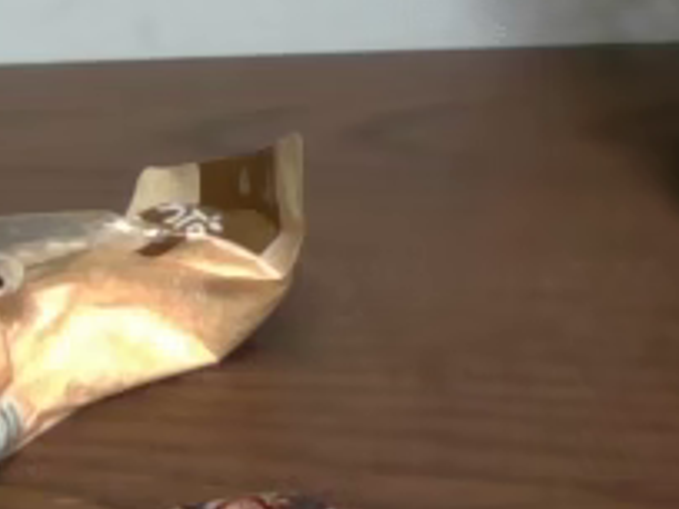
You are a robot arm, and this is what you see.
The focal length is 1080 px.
Judge whether the spot at (x=218, y=291) lies more than 140 mm away from the camera. Yes or no? -> Yes
what's the real distance the spot at (x=14, y=347) to the spot at (x=218, y=291) -> Straight-line distance, the spot at (x=14, y=347) to the spot at (x=218, y=291): 69 mm.
What distance separates the spot at (x=504, y=384) from the camera? -> Along the camera's viewing axis, the spot at (x=504, y=384) is 381 mm out.
From the camera, how far is the spot at (x=610, y=474)? -> Relative to the camera, the spot at (x=610, y=474) sits at a depth of 346 mm.
How far away from the viewer does the spot at (x=131, y=417) sit? -> The picture puts the spot at (x=131, y=417) at a depth of 357 mm.
What is the distance between the camera and the spot at (x=111, y=397)? -> The spot at (x=111, y=397) has a depth from the camera of 366 mm.
i need the depth for the spot at (x=14, y=347) -> The camera is separated from the spot at (x=14, y=347) by 344 mm.
Quick sanity check: the spot at (x=1, y=301) more than 200 mm out from the camera? Yes or no? -> Yes
